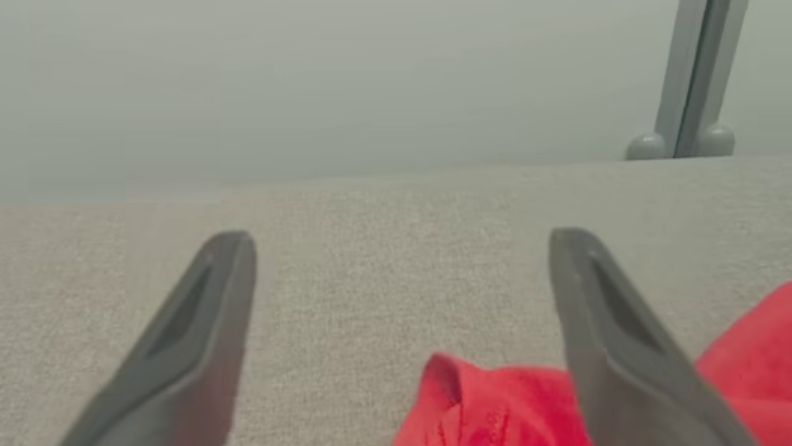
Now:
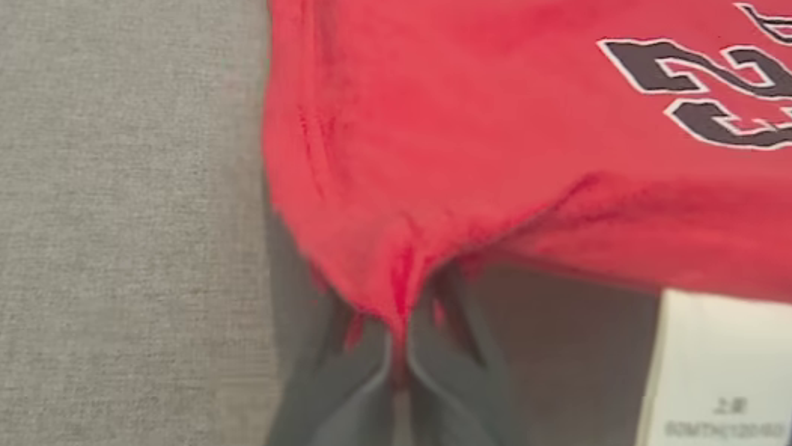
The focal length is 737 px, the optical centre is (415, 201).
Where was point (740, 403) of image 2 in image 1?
out of view
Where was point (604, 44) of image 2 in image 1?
hidden
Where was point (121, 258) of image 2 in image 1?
out of view
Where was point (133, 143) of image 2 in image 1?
out of view
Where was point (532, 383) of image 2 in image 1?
out of view
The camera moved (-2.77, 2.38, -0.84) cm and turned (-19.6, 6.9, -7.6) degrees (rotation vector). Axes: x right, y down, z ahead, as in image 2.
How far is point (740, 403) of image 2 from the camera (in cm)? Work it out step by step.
Same point in image 1: out of view, so can't triangulate
Estimated depth ≈ 12.3 cm
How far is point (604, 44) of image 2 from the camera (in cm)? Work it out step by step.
Same point in image 1: hidden, so can't triangulate
Estimated depth ≈ 29.2 cm
